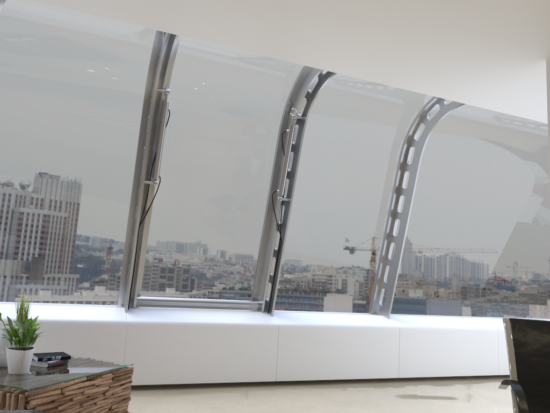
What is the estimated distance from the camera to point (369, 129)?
5.56 meters

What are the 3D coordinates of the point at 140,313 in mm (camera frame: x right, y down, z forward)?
(-1323, 1052, 4701)

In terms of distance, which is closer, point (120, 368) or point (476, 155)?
point (120, 368)

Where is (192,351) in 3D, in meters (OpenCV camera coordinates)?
(-0.81, 1.42, 4.66)

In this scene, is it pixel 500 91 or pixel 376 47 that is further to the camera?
pixel 500 91

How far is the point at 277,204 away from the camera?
17.0 feet

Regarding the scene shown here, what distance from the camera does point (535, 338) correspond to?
2.89m

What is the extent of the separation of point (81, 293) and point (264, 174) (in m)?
2.25

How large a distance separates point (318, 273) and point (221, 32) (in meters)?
3.15

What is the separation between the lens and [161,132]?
4505mm

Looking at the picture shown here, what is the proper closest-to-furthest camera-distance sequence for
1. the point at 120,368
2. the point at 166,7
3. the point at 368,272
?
the point at 166,7 < the point at 120,368 < the point at 368,272

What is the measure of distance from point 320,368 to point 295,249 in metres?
1.33

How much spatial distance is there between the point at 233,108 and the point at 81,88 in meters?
1.48

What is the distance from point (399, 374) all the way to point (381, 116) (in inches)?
118

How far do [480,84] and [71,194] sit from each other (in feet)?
12.9

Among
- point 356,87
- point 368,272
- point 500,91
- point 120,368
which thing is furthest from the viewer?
point 368,272

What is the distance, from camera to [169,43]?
4335 mm

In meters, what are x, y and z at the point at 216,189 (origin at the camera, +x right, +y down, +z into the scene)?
(-0.63, -0.18, 5.10)

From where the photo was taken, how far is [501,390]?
5439 millimetres

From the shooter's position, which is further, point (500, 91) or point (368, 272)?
point (368, 272)

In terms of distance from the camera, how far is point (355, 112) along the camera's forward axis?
17.6ft

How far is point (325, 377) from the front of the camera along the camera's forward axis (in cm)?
517

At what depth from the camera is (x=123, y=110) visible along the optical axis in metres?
4.64
